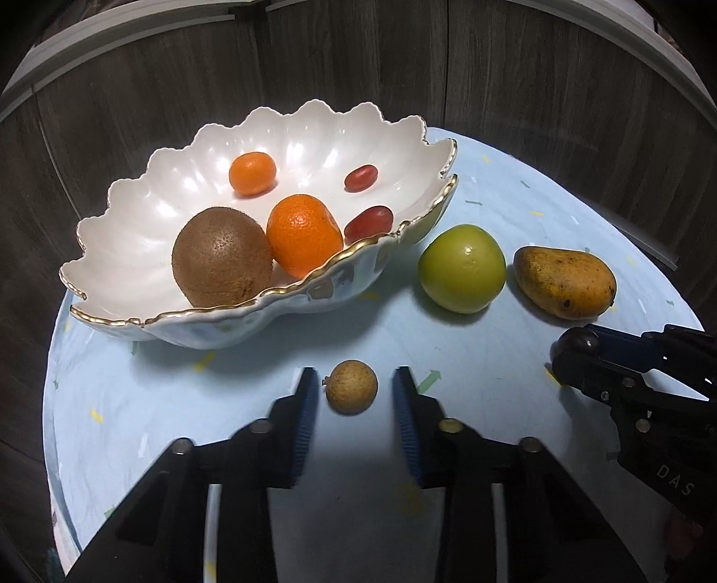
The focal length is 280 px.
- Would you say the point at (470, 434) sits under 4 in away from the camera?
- Yes
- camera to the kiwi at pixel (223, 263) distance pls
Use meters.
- 0.105 m
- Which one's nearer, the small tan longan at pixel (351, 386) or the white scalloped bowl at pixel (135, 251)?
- The small tan longan
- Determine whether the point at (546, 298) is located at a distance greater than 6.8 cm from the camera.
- Yes
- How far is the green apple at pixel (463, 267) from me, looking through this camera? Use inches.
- 4.7 in
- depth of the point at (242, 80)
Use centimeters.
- 37.8 cm
